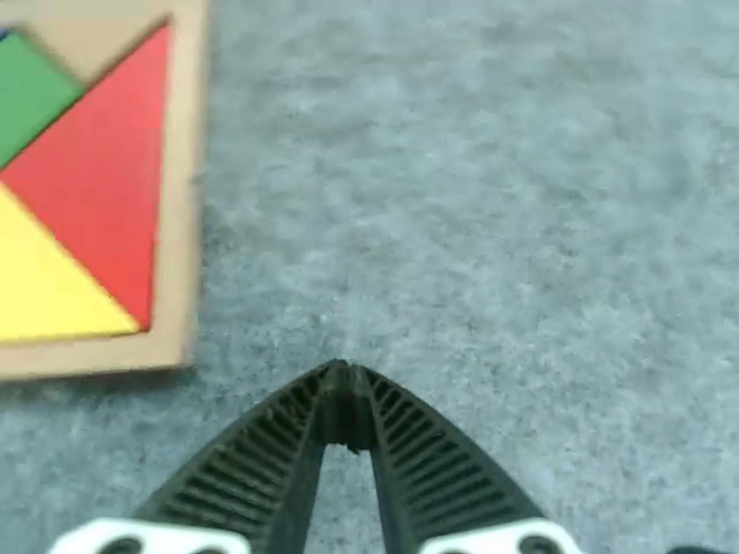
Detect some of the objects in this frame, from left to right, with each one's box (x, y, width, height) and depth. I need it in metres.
1. red triangle tangram piece: [0, 27, 170, 303]; 0.151 m
2. yellow triangle tangram piece: [0, 182, 139, 160]; 0.142 m
3. green tangram piece: [0, 32, 83, 137]; 0.158 m
4. wooden tangram tray: [0, 0, 207, 380]; 0.157 m

